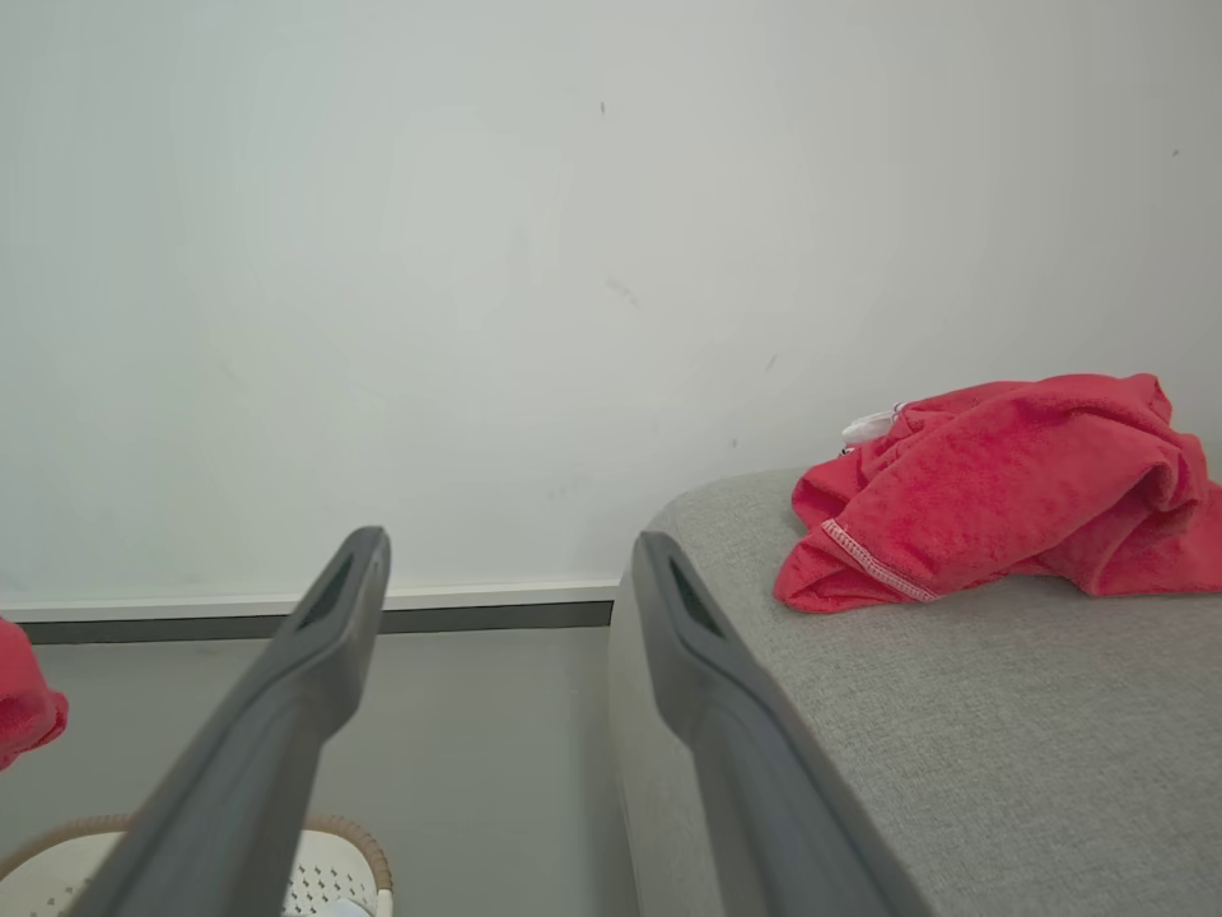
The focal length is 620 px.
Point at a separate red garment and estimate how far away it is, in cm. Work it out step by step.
Location: (1026, 475)
Edges: (1031, 383), (1041, 573)
Apparent span = √((1041 − 1031)² + (573 − 383)²) = 190 px
Real span ≈ 8.6 cm
Distance from the camera = focal length × real span ÷ apparent span = 620 × 8.6 ÷ 190 = 28.1 cm
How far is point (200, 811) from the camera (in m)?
0.06
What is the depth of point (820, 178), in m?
0.57
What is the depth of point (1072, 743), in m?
0.22
